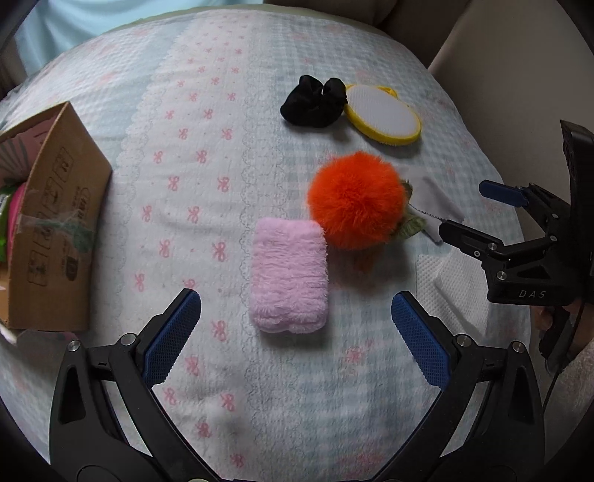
Pushing the pink pouch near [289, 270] to the black scrunchie moves it, in depth from the camera, farther
The vertical direction in the picture that takes the black scrunchie to the orange pompom is down.
The vertical direction in the picture that takes the black scrunchie to the pink pouch is down.
the depth move for the orange pompom to reach the black scrunchie, relative to the camera, is farther
